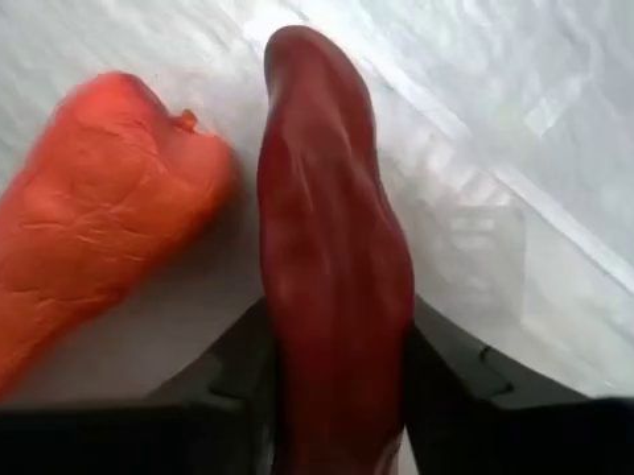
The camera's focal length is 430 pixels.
(1) Sliding the camera sideways to centre the orange-red carrot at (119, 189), which way should it move, left or right?
Solution: Left.
(2) If the image gets a direction arrow showing which way the gripper must move to reach the orange-red carrot, does it point right or left?
Solution: Left.
